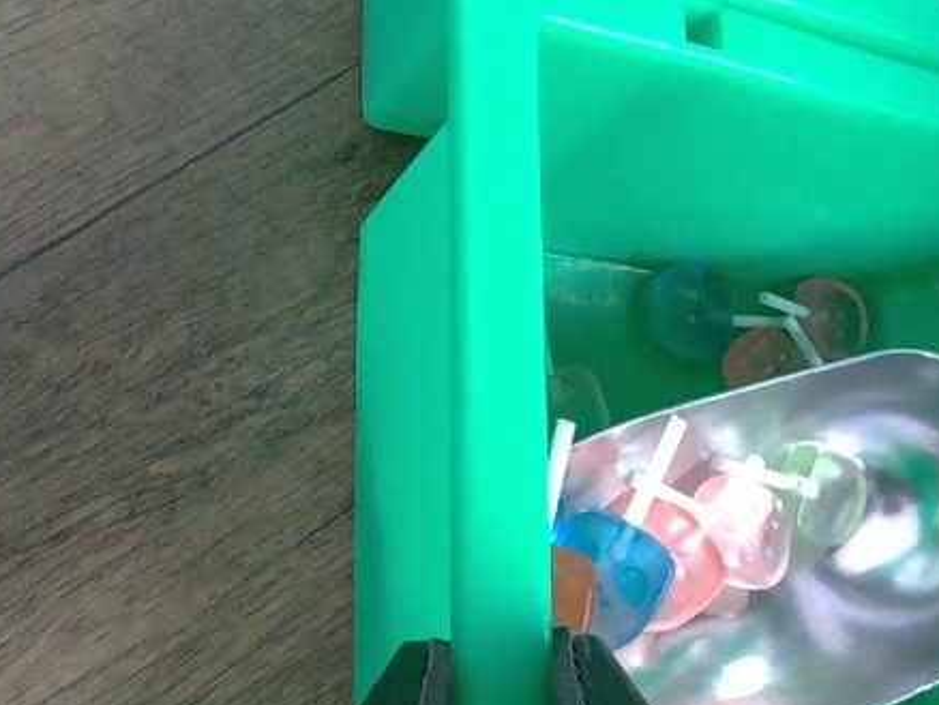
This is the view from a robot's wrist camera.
Determine whether the gripper fingers lie to the left or right of the bin at (639, 127) in image coordinates.
Answer: left
Is it true that advancing the gripper 10 cm would make its fingertips overshoot the bin at (639, 127)? Return a boolean.
Answer: true
